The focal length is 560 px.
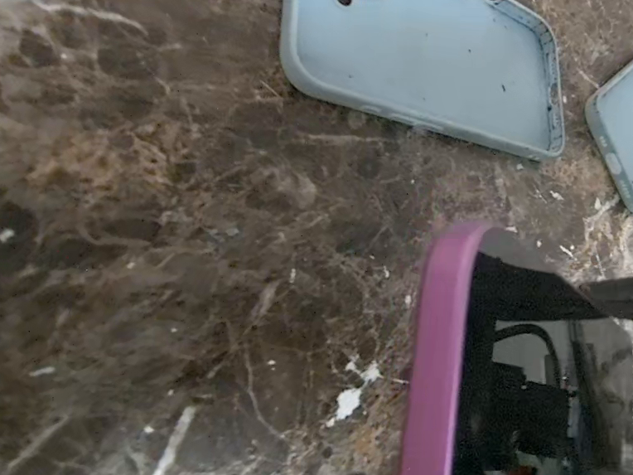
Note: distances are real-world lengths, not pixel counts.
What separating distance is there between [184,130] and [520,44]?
17.6 cm

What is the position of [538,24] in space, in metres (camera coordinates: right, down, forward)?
(0.116, -0.106, 0.271)

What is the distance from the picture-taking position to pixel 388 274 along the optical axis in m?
0.21

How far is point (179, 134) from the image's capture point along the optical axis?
0.19 metres

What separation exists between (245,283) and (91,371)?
0.04 meters

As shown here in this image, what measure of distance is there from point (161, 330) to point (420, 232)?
0.320 feet

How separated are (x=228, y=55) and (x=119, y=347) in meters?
0.09

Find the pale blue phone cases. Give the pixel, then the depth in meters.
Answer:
(422,51), 0.236 meters

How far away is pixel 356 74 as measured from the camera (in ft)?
0.72

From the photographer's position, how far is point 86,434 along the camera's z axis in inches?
6.54

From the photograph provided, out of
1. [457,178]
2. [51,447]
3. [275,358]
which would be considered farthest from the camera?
[457,178]

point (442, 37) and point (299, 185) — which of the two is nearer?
point (299, 185)

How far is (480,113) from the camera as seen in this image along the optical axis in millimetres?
247

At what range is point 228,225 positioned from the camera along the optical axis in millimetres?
189

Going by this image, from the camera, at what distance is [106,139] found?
0.18m

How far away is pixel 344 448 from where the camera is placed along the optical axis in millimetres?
195

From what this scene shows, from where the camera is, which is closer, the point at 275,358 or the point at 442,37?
the point at 275,358

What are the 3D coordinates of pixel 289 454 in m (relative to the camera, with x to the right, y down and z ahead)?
(-0.005, 0.061, 0.187)
